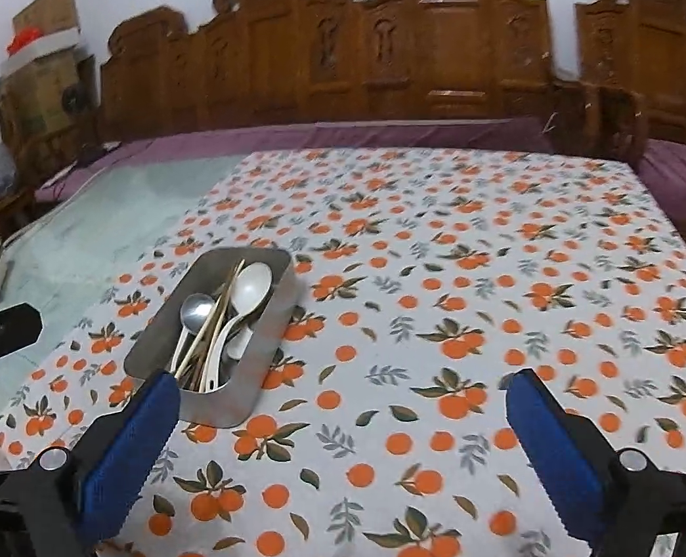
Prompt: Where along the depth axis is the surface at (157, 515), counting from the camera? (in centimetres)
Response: approximately 26.5 cm

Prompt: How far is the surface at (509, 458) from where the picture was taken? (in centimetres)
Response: approximately 27.8 cm

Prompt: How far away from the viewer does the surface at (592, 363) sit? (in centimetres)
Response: approximately 33.2 cm

